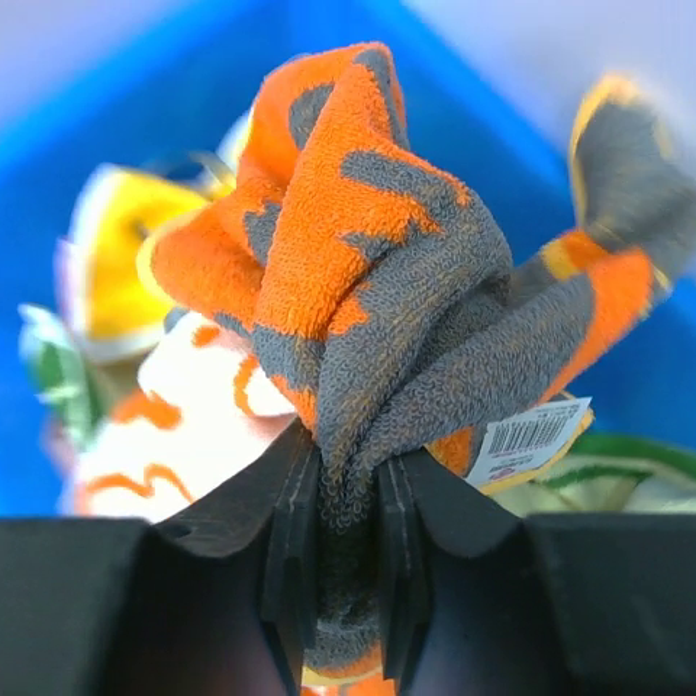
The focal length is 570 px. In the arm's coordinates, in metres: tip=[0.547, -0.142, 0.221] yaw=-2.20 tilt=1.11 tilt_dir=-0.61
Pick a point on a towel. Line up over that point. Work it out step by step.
Towel: pixel (360, 267)
Where the gripper would land: (338, 417)
Error right in the picture ≈ 0.007 m
Error up in the picture ≈ 0.023 m
Picture right, in the arm's axes = (cos(yaw), sin(yaw)) = (cos(-2.20), sin(-2.20)) = (-0.589, -0.808)
Picture up, in the arm's axes = (-sin(yaw), cos(yaw)) = (0.808, -0.589)
Move = error right · picture right + error up · picture up = 0.007 · (-0.589, -0.808) + 0.023 · (0.808, -0.589) = (0.014, -0.019) m
Target = tip + move = (0.547, -0.142) + (0.014, -0.019) = (0.561, -0.161) m
Length of the move = √(0.014² + (-0.019)²) = 0.024 m
Lined up already (within 0.02 m)? 0.024 ≥ 0.02, so no
